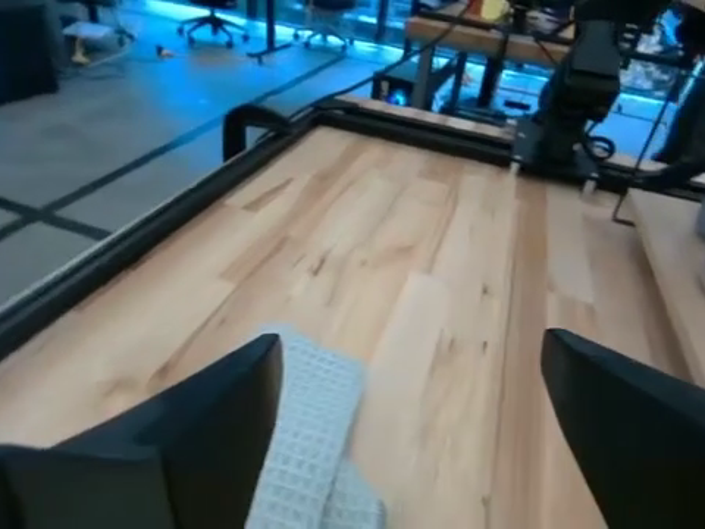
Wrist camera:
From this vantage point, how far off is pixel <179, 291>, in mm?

The camera is 399 millimeters from pixel <179, 291>.

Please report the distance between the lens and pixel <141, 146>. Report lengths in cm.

Around 255.8 centimeters.

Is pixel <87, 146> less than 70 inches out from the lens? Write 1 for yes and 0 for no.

0

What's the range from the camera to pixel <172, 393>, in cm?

It's about 7.5 centimeters away.

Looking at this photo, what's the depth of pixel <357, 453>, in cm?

Around 29.3 centimeters.

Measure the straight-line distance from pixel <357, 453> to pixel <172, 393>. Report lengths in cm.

I'd say 24.1 centimeters.

